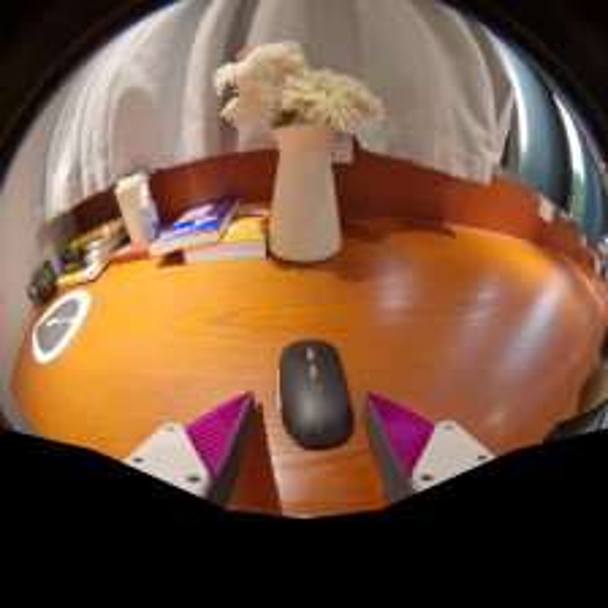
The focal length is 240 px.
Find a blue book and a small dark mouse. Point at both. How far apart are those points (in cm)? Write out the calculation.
Blue book: at (207, 223), depth ≈ 38.4 cm
Small dark mouse: at (313, 389), depth ≈ 17.7 cm
Offset in the image plane ≈ 27.6 cm
Depth offset = 38.4 - 17.7 = 20.7 cm
Total distance = √(offset in the image plane² + depth offset²) = √(27.6² + 20.7²) = 34.5 cm
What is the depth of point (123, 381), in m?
0.20
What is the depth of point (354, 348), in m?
0.25
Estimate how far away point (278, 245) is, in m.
0.38
